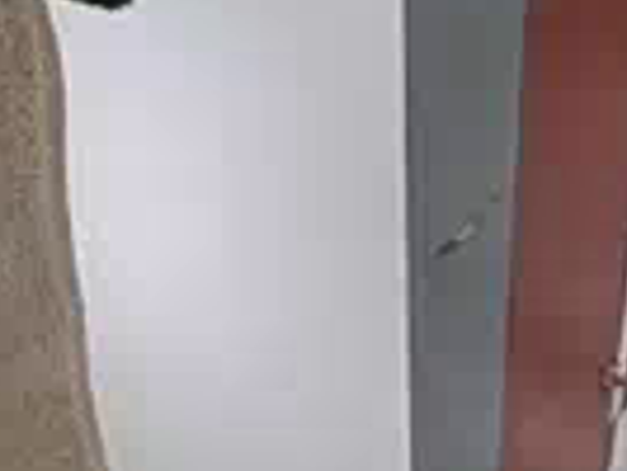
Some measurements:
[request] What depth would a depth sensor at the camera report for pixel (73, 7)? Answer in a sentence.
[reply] Pixel (73, 7) lies at roughly 14.4 inches from the camera.
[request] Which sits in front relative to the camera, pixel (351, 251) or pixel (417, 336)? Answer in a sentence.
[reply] Of pixel (351, 251) and pixel (417, 336), nearest the camera position is pixel (351, 251).
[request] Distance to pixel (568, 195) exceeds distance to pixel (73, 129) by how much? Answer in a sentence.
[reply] The depth gap between pixel (73, 129) and the farther pixel (568, 195) is 95.3 inches.
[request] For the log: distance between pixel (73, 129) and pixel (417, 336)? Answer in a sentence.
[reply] In the real scene, pixel (73, 129) and pixel (417, 336) are separated by 78.8 inches, point to point.
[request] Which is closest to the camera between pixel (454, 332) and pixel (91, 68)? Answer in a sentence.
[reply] Measured from the camera, the closer of pixel (454, 332) and pixel (91, 68) is pixel (91, 68).
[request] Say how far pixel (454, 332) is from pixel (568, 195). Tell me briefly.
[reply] Straight-line distance, pixel (454, 332) to pixel (568, 195): 23.6 inches.
